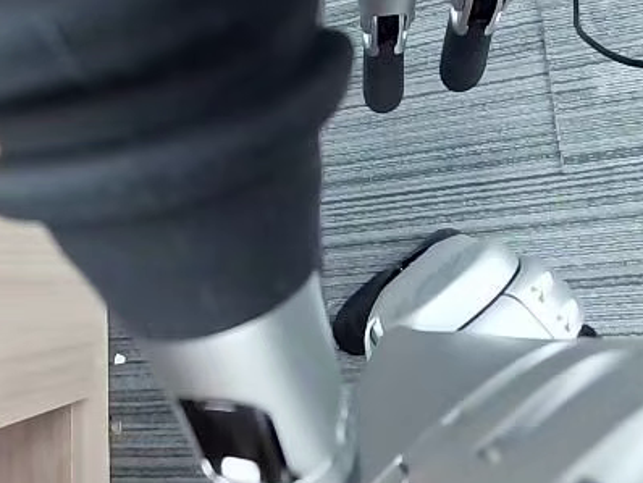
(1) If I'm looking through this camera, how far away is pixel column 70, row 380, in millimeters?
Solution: About 547mm
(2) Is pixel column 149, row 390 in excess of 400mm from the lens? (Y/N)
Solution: Y
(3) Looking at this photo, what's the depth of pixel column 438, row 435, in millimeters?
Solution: About 122mm
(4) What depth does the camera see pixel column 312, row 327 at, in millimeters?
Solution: About 77mm
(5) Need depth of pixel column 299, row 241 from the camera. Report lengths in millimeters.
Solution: About 67mm
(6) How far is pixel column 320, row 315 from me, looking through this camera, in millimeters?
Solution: About 79mm
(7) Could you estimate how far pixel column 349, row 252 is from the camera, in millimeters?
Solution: About 583mm
